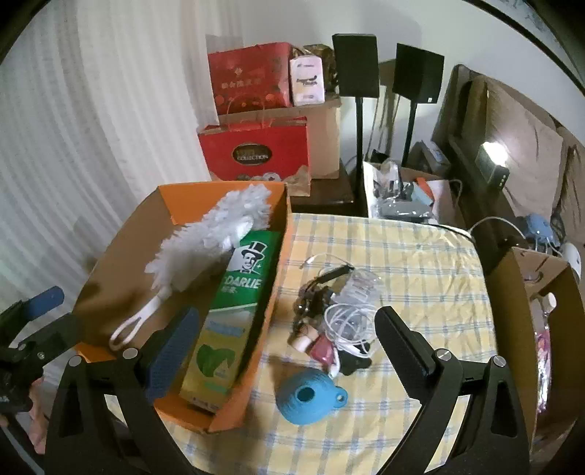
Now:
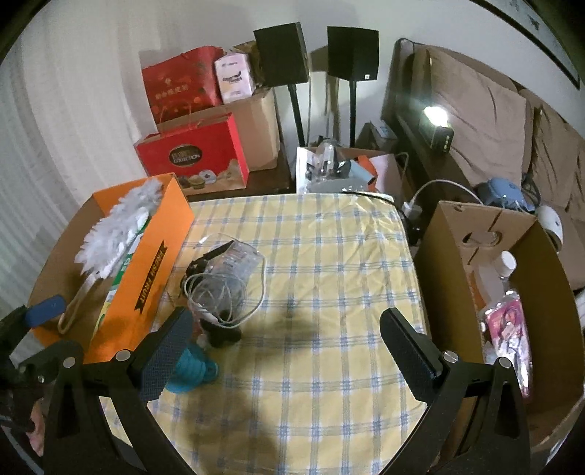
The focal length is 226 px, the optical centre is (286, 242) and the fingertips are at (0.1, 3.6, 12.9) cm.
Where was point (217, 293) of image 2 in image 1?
[357, 324]
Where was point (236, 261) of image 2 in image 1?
[367, 291]
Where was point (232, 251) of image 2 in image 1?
[359, 279]
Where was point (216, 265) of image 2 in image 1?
[349, 294]
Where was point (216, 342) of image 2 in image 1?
[348, 371]
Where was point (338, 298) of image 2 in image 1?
[442, 326]
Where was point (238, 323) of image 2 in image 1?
[370, 351]
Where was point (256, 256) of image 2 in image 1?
[380, 286]
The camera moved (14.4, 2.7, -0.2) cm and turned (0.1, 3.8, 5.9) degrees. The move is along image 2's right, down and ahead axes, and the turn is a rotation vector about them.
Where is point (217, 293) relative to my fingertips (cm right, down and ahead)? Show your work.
Match in image 1: (357, 324)
Lens distortion: too large to triangulate
Estimated depth ≈ 22.8 cm
Right of the camera ≈ -7.4 cm
Down from the camera ≈ 5.4 cm
Offset = (right, down, depth) - fingertips = (-7.4, 5.4, 22.8) - (0.1, 3.6, 12.9) = (-7.5, 1.8, 9.9) cm
Would closing now pinch that exact spot? no
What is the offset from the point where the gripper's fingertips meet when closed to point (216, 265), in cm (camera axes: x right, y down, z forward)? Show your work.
Match in image 1: (349, 294)
Lens distortion: small
With the camera's turn undone = (349, 294) rotated by (-0.1, -3.8, -5.9) degrees = (338, 288)
Parallax in x = 338 - 216 = 122 px
Pixels from centre = 338 - 286 = 52 px
Depth = (focal length · move right - pixels from centre · move ahead) / parallax = (226 · 14.4 - 52 · (-0.2)) / 122 = (3254.4 - (-10.4)) / 122 = 3264.8 / 122 = 26.8 cm
Right of the camera ≈ -8.5 cm
Down from the camera ≈ 2.7 cm
Offset = (right, down, depth) - fingertips = (-8.5, 2.7, 26.8) - (0.1, 3.6, 12.9) = (-8.6, -0.9, 13.9) cm
Would closing now pinch that exact spot? no
